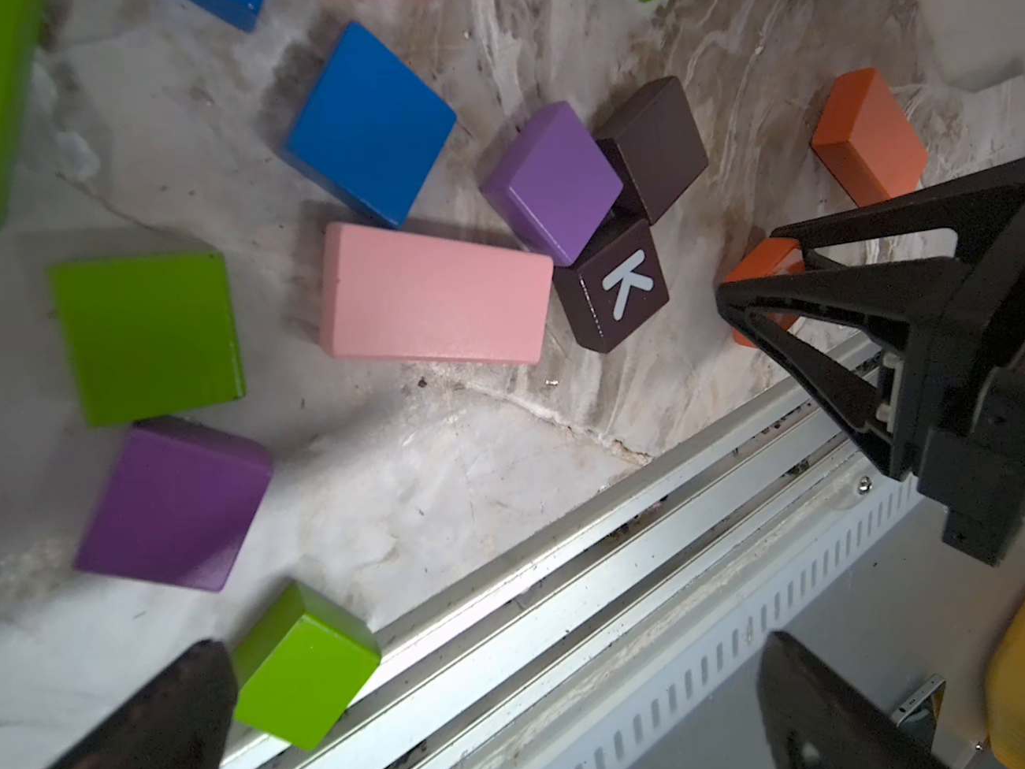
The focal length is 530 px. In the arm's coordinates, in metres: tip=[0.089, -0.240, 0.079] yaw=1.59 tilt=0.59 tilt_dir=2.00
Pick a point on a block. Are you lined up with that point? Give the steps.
Block: pixel (148, 316)
Going straight down, the gripper lands at: (368, 494)
Error right in the image ≈ -0.045 m
Error up in the image ≈ 0.055 m
Image right, in the arm's axes = (cos(yaw), sin(yaw)) = (cos(1.59), sin(1.59)) = (-0.019, 1.000)
Image up, in the arm's axes = (-sin(yaw), cos(yaw)) = (-1.000, -0.019)
Move = error right × image right + error up × image up = -0.045 × (-0.019, 1.000) + 0.055 × (-1.000, -0.019) = (-0.054, -0.046) m
Goal = tip + move = (0.089, -0.240) + (-0.054, -0.046) = (0.035, -0.286) m
Length of the move = √((-0.054)² + (-0.046)²) = 0.071 m
Lined up (within 0.02 m)? 0.071 ≥ 0.02, so no
